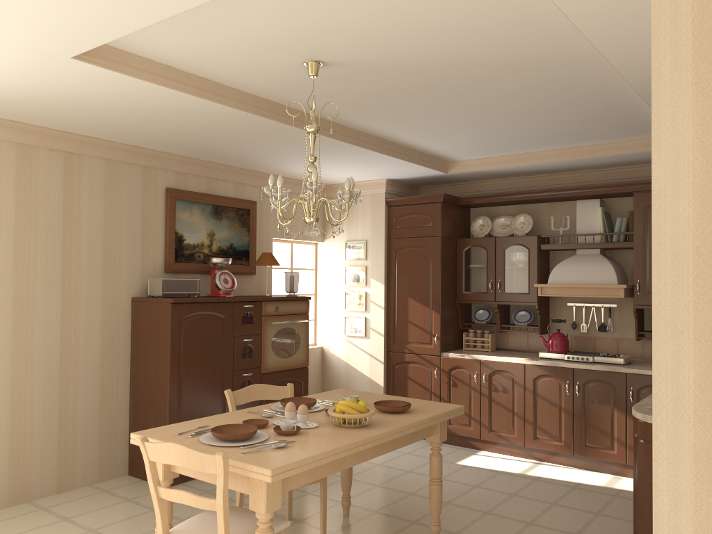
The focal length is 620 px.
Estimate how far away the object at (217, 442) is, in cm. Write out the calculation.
Opposite edges: (200, 440), (268, 437)
True span ≈ 30.4 cm
Apparent span = √((268 - 200)² + (440 - 437)²) = 68 px
Depth = focal length × true span / apparent span = 620 × 30.4 / 68 = 277.2 cm
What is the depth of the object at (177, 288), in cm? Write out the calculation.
Opposite edges: (148, 287), (200, 287)
True span ≈ 40.9 cm
Apparent span = 200 - 148 = 52 px
Depth = focal length × true span / apparent span = 620 × 40.9 / 52 = 487.7 cm
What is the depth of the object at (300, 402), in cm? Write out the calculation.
Opposite edges: (280, 403), (316, 401)
True span ≈ 20.2 cm
Apparent span = √((316 - 280)² + (403 - 401)²) = 36 px
Depth = focal length × true span / apparent span = 620 × 20.2 / 36 = 347.9 cm
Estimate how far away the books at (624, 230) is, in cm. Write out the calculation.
Opposite edges: (625, 217), (623, 241)
True span ≈ 20.5 cm
Apparent span = √((625 - 623)² + (241 - 217)²) = 24 px
Depth = focal length × true span / apparent span = 620 × 20.5 / 24 = 529.6 cm
